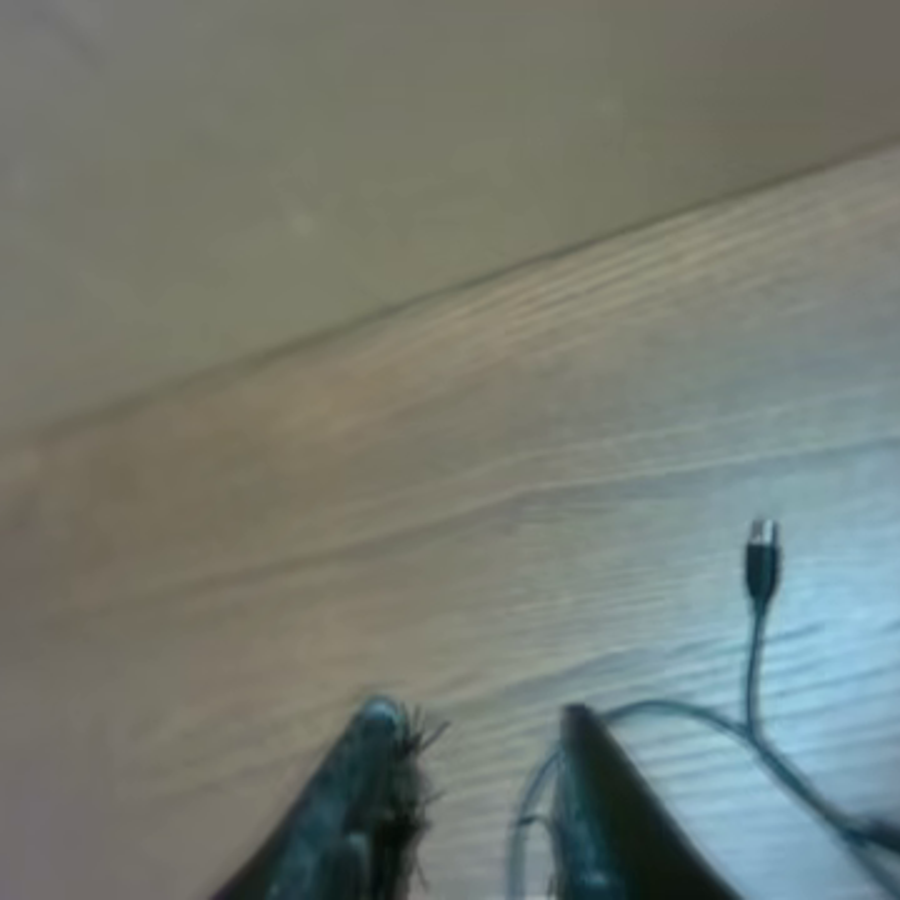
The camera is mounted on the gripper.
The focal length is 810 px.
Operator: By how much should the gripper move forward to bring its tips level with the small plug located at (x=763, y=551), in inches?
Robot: Roughly 11.6in.
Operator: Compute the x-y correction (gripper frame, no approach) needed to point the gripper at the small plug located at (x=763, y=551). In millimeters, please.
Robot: Right by 138mm, down by 157mm.
